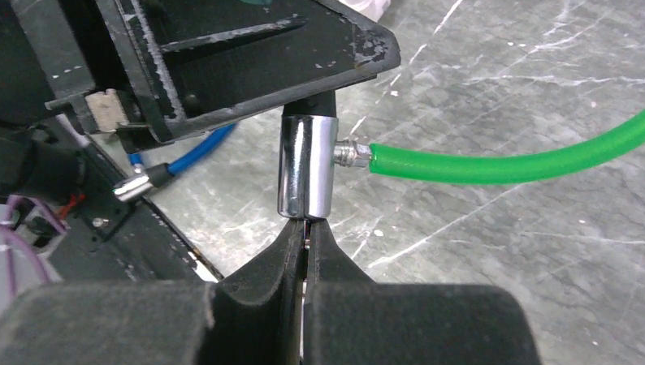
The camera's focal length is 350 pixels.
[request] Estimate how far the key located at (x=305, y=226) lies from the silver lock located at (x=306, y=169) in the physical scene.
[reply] 2 centimeters
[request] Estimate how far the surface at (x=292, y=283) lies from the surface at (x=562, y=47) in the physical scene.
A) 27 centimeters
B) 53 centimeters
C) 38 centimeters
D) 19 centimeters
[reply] C) 38 centimeters
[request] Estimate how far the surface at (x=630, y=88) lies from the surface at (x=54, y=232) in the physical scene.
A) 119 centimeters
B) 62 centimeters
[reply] B) 62 centimeters
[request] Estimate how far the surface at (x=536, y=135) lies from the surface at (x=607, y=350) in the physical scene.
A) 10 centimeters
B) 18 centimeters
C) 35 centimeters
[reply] B) 18 centimeters
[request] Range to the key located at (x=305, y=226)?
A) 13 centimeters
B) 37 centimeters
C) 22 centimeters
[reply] A) 13 centimeters
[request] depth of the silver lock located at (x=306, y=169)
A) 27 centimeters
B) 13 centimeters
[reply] B) 13 centimeters
